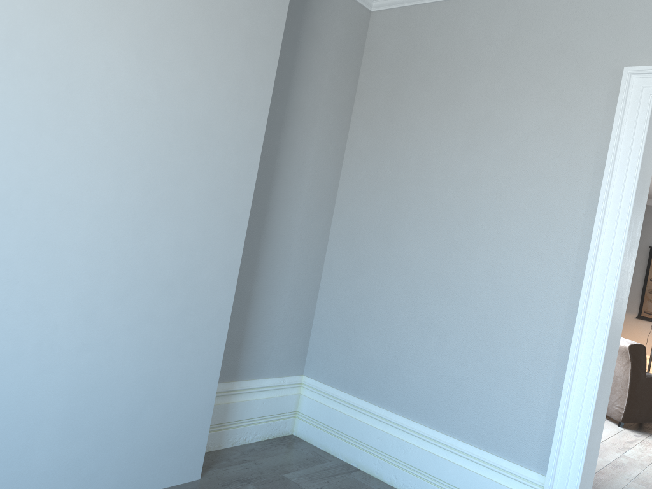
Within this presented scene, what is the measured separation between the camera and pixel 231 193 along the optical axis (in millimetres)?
2540

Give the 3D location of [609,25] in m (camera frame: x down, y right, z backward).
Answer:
(-0.98, 1.29, -2.58)

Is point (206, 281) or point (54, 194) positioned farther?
point (206, 281)

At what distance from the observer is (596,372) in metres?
2.43

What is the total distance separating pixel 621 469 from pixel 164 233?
3595 mm

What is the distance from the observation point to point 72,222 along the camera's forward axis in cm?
203

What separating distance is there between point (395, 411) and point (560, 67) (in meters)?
1.94

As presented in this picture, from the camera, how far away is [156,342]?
2.36 m

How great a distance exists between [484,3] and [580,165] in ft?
3.46

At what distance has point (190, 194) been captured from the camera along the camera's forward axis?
7.81ft

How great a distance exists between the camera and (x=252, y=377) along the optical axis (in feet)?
10.5

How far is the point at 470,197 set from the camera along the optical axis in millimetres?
2922

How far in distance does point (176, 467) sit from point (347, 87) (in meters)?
2.30

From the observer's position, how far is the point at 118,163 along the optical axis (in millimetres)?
2122

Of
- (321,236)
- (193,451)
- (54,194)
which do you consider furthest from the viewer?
(321,236)

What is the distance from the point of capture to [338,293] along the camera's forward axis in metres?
3.41

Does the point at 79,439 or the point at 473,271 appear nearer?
the point at 79,439

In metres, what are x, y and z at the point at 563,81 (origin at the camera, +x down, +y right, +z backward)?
(-0.76, 1.13, -2.68)

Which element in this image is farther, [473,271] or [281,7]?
[473,271]

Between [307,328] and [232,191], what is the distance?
1.25 meters

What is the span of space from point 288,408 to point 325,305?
65cm

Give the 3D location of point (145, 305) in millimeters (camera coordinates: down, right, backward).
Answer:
(265, -734, -2295)

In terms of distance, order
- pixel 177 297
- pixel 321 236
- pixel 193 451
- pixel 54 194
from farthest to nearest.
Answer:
pixel 321 236 → pixel 193 451 → pixel 177 297 → pixel 54 194
